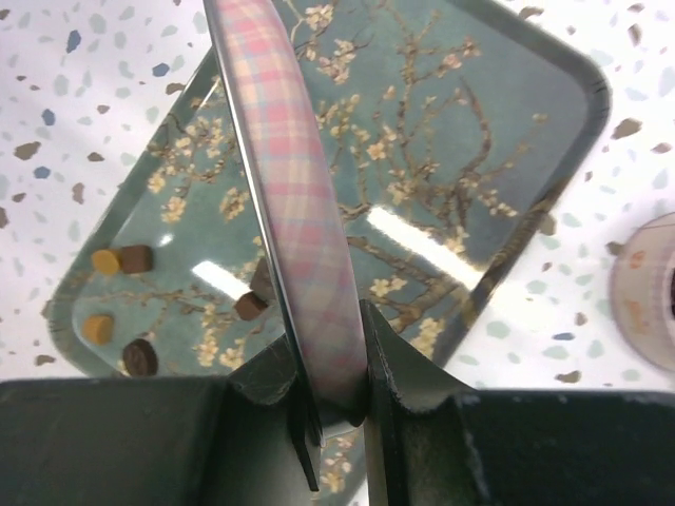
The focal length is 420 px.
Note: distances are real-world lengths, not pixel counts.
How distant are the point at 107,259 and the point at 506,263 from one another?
0.331m

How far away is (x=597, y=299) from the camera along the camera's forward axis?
34.0 cm

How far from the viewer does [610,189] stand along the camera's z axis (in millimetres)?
340

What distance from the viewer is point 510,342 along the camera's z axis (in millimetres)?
345

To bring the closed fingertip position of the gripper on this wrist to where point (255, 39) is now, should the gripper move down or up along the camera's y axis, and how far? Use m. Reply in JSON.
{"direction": "up", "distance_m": 0.057}

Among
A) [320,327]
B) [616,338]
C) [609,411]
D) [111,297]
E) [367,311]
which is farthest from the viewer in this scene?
[111,297]

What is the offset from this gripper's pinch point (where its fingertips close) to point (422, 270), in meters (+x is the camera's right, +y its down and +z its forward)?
(0.065, -0.009, 0.195)

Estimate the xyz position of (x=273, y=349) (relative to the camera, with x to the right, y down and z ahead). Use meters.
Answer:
(-0.017, 0.021, 0.096)

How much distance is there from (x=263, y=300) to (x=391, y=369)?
271 millimetres

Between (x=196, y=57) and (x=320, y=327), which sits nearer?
(x=320, y=327)

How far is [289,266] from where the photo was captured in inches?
2.72

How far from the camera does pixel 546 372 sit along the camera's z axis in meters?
0.343

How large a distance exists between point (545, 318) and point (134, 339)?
0.354m

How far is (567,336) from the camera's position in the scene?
1.121 ft

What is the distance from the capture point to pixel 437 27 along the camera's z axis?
0.347 meters

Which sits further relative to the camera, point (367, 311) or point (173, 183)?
point (173, 183)

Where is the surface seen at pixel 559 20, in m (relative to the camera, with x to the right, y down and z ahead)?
(0.180, -0.201, 0.344)

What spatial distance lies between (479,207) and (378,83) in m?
0.134

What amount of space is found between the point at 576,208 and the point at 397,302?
168mm

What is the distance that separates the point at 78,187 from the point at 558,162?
16.51 inches

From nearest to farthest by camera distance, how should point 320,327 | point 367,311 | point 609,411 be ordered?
point 609,411 < point 320,327 < point 367,311

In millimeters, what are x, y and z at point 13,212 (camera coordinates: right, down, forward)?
(-307, -43, 378)

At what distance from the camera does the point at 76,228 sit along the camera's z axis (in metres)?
0.373

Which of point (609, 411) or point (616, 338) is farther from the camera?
point (616, 338)

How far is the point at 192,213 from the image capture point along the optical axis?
0.360m

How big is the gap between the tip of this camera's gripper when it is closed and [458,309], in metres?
0.217

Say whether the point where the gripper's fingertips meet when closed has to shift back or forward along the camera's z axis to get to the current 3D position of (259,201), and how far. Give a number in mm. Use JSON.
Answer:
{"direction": "back", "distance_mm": 80}
